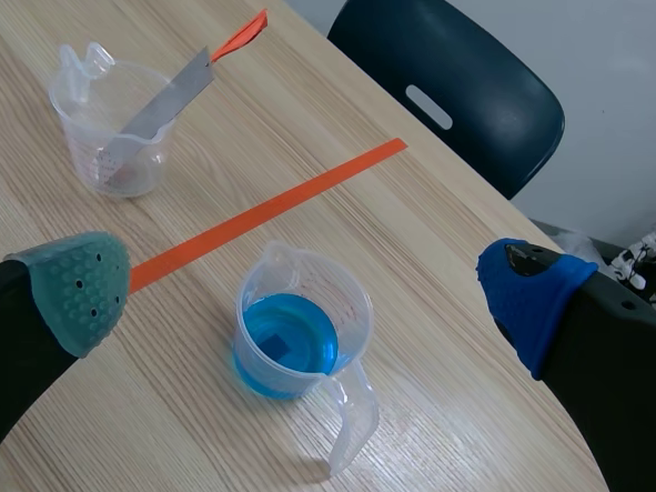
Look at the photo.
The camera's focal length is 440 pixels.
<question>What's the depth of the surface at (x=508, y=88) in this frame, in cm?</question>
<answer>Roughly 67.4 cm.</answer>
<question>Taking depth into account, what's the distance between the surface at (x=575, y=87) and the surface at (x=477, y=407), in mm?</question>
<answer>Just about 1173 mm.</answer>
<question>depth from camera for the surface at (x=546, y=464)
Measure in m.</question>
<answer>Estimated at 0.379 m.</answer>
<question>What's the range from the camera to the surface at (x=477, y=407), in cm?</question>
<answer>Estimated at 39.0 cm.</answer>
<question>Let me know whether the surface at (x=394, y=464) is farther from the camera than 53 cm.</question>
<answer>no</answer>
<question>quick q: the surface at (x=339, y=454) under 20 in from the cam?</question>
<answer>yes</answer>
